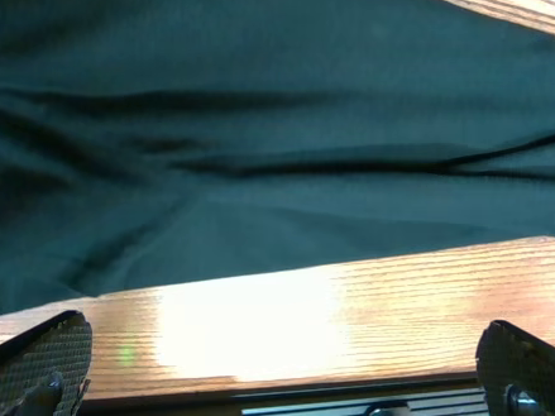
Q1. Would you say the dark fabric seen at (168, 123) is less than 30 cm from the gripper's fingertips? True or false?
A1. True.

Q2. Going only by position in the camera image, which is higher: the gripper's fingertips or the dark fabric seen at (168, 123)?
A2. The dark fabric seen at (168, 123).

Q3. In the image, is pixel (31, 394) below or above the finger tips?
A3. Below.

